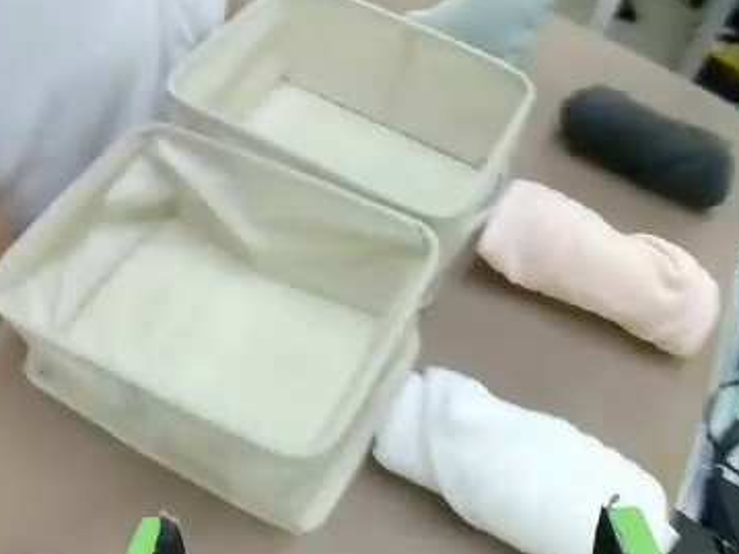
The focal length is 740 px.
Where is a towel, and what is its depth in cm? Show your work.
Pixel: (548, 244)
Edges: (585, 310), (619, 233)
Span in pixels = √((619 − 585)² + (310 − 233)²) = 84 px
True span ≈ 7.8 cm
Distance = focal length × true span ÷ span in pixels = 740 × 7.8 ÷ 84 = 68.7 cm
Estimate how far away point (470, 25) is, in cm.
78.4
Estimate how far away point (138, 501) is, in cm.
54.4
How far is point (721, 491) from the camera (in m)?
0.77
